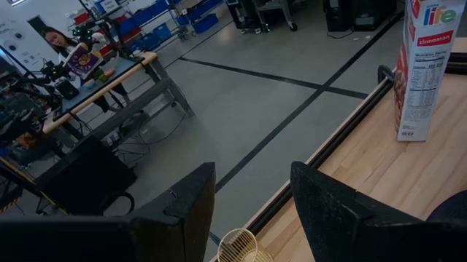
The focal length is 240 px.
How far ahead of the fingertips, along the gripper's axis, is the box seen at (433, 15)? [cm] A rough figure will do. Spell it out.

Thirty-one centimetres.

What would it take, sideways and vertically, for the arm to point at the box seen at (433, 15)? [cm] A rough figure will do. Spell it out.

Thirty centimetres to the right, then ten centimetres up.

